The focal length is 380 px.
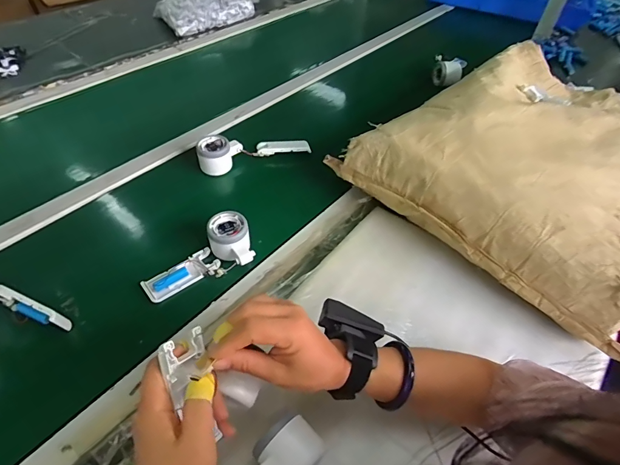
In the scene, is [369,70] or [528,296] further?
[369,70]

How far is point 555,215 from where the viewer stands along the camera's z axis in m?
0.488

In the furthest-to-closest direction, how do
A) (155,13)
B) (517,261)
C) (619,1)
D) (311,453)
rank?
1. (619,1)
2. (155,13)
3. (517,261)
4. (311,453)

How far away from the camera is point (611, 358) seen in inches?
18.79

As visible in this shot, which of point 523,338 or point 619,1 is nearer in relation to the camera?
point 523,338

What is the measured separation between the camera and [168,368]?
30.5 centimetres

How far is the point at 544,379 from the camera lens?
1.168 feet

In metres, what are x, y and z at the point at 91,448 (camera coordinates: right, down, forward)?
(-0.228, 0.226, 0.403)

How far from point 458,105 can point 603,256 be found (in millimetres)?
301

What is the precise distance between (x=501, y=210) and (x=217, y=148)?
47.3 centimetres

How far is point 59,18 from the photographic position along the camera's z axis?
110.7 cm

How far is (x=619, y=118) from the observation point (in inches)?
26.33

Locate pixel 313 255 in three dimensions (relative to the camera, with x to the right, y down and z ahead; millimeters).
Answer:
(6, 35, 576)

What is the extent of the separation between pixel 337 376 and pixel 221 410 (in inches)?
4.31

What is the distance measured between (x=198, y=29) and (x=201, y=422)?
42.64 inches

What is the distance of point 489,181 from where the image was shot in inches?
19.84

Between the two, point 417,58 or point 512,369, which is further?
point 417,58

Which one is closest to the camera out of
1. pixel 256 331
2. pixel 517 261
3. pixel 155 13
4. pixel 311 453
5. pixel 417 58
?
pixel 256 331

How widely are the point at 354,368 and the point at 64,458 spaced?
315 mm

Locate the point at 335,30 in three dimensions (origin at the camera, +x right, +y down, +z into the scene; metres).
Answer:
(0.106, -0.839, 1.574)

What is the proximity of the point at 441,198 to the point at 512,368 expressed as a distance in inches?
9.25

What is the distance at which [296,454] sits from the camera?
14.55 inches

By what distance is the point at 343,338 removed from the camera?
0.389 m
